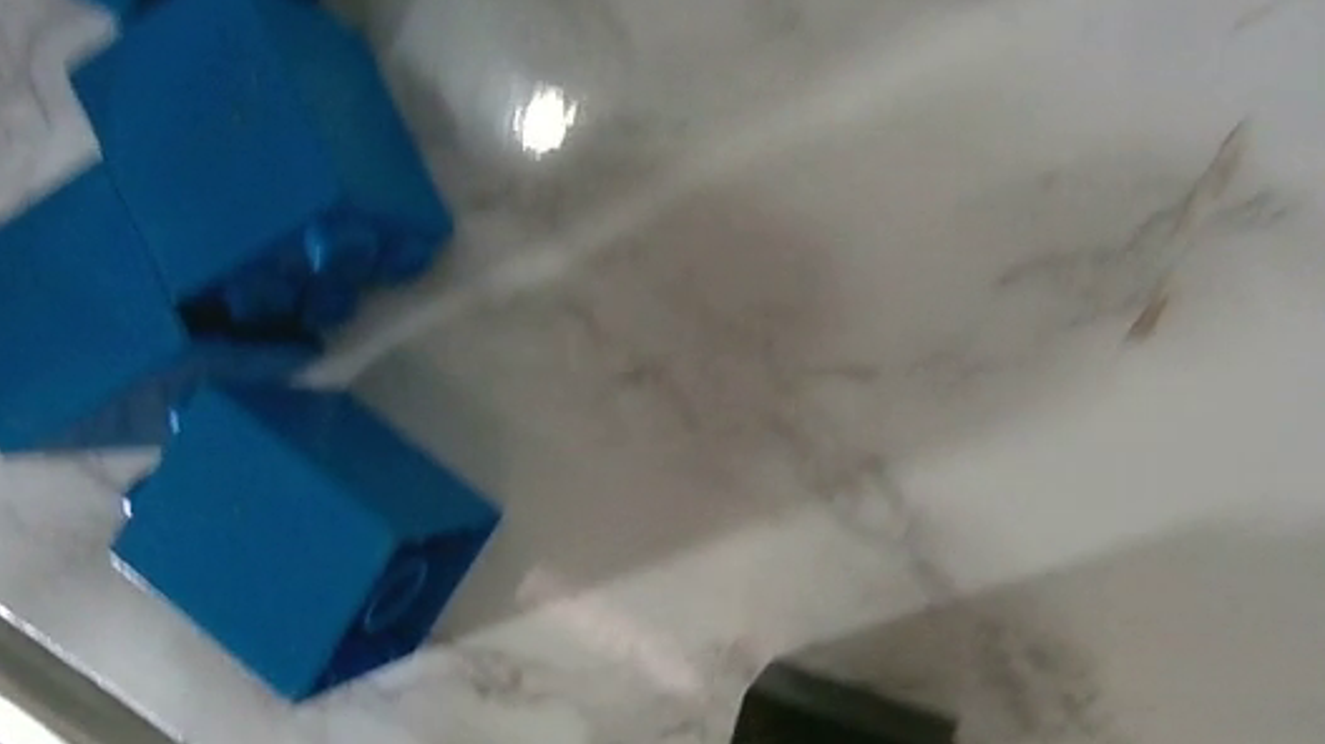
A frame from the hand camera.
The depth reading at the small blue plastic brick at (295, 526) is 13.9 cm.
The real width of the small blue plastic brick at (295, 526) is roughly 4.9 cm.
